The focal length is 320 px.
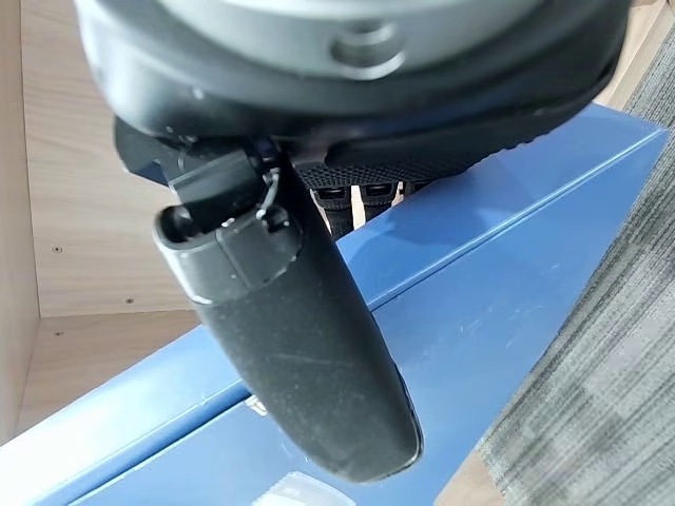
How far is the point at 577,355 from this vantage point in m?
0.57

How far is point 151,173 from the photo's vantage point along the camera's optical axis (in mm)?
63

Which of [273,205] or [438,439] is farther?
[438,439]

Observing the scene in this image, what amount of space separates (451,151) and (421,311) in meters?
0.05

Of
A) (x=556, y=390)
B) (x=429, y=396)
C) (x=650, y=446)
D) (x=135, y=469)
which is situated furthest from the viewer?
(x=556, y=390)

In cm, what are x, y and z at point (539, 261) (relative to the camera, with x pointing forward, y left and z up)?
(13.2, -8.3, 0.1)

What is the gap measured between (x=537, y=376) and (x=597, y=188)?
64.4 centimetres

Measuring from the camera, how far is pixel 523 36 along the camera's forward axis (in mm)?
43

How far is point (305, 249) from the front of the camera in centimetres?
5.8

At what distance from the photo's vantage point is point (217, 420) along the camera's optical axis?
93 mm

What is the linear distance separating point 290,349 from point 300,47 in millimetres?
50

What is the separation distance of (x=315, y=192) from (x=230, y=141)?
5.3 cm

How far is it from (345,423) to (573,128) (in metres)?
0.13

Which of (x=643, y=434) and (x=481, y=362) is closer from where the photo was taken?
(x=481, y=362)

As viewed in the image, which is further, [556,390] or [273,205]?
[556,390]

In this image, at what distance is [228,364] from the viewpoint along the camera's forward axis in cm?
9.3

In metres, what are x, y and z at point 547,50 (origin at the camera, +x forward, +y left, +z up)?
(0.045, -0.030, 0.030)

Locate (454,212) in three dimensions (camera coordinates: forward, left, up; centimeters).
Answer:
(10.3, -3.8, 1.7)

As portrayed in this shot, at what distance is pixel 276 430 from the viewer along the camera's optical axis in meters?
0.11

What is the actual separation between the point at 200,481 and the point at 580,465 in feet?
2.37

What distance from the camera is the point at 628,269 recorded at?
520 millimetres

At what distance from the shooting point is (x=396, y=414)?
0.07 m

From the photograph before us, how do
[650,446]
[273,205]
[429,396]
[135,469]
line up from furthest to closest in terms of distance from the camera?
1. [650,446]
2. [429,396]
3. [135,469]
4. [273,205]
